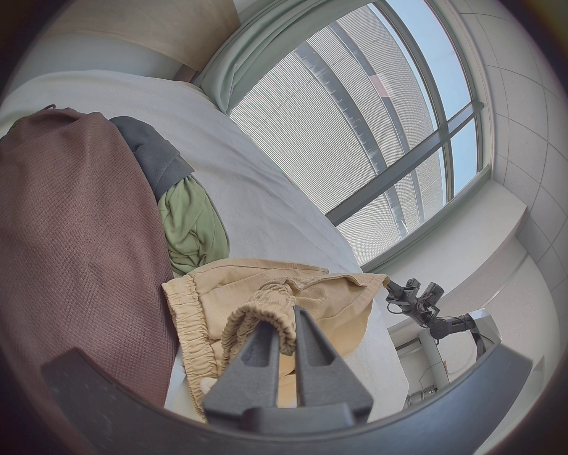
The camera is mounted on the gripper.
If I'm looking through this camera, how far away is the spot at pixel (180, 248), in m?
0.151 m
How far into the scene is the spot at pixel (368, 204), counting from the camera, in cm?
138.0 cm
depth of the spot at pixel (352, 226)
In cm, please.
152.8 cm
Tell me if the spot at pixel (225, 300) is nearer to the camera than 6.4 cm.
no
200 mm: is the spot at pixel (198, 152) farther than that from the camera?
yes
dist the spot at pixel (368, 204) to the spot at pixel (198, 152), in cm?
148.7 cm
